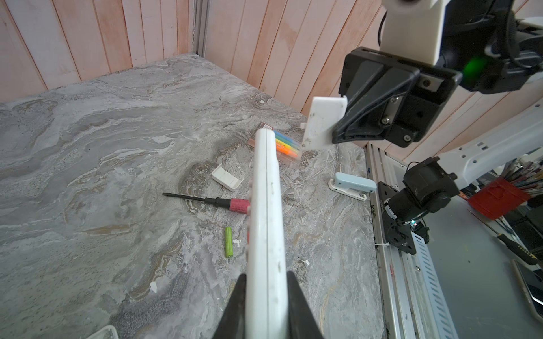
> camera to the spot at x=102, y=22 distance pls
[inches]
Somewhere near 16.4 in.
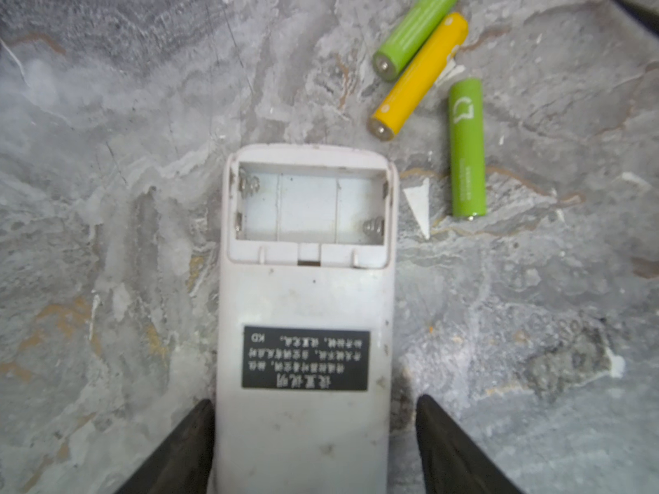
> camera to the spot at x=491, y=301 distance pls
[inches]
Somewhere near 4.1 in.
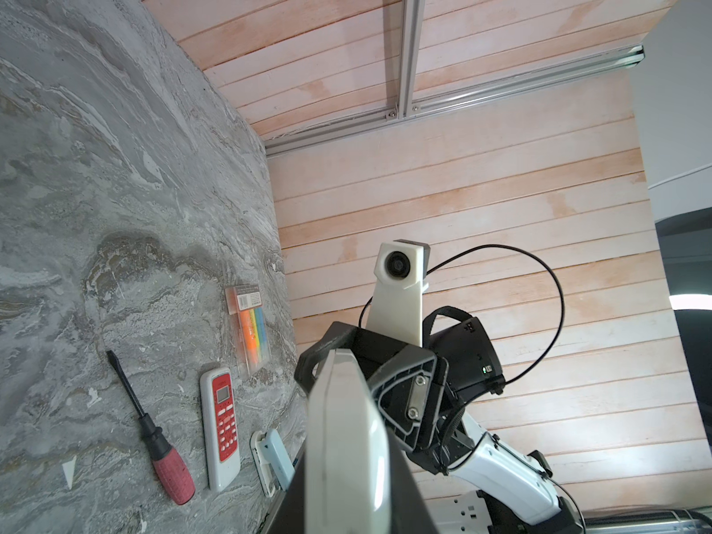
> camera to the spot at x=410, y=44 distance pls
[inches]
Somewhere near 22.0 in.
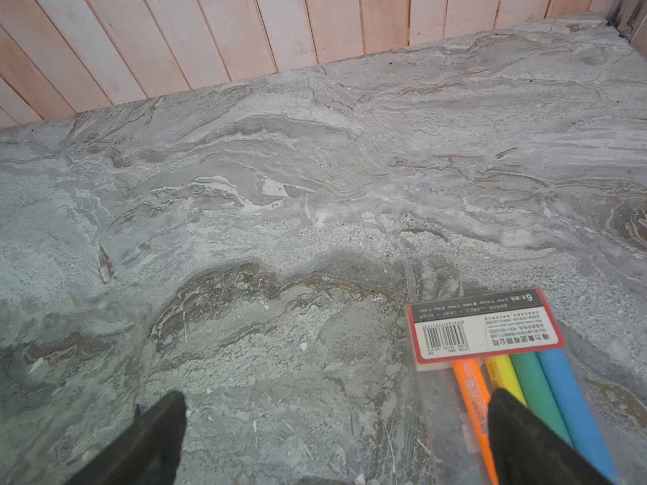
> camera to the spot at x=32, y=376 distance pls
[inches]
Somewhere near 11.0 in.
